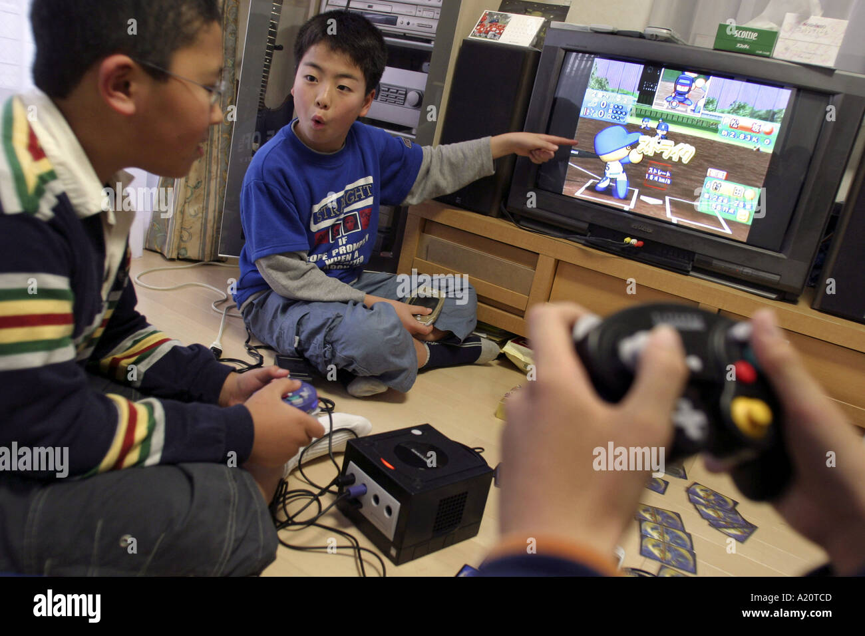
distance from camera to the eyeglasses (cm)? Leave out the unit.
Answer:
100
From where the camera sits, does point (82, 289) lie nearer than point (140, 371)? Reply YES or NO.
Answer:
YES
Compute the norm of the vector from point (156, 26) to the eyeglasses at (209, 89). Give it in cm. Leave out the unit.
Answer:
9
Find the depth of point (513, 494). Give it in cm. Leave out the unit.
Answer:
60
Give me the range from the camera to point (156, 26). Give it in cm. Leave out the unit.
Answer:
94
